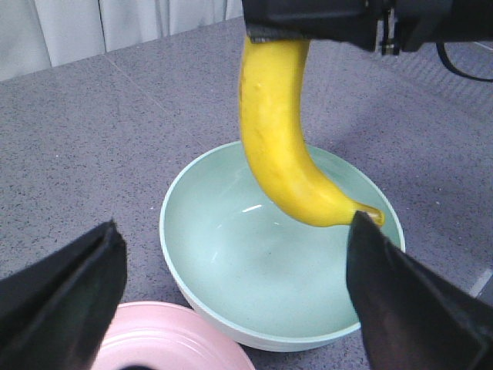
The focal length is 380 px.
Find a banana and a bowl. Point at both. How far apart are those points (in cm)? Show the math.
Banana: pixel (285, 169), depth ≈ 22.2 cm
Bowl: pixel (260, 273), depth ≈ 36.3 cm
Difference in the image plane ≈ 10.0 cm
Depth difference = 36.3 − 22.2 = 14.1 cm
Total distance = √(difference in the image plane² + depth difference²) = √(10.0² + 14.1²) = 17.3 cm
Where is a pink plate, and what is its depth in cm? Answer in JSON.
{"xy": [158, 335], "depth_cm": 31.4}
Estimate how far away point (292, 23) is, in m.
0.184
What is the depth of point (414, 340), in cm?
7.7
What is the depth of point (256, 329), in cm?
31.5
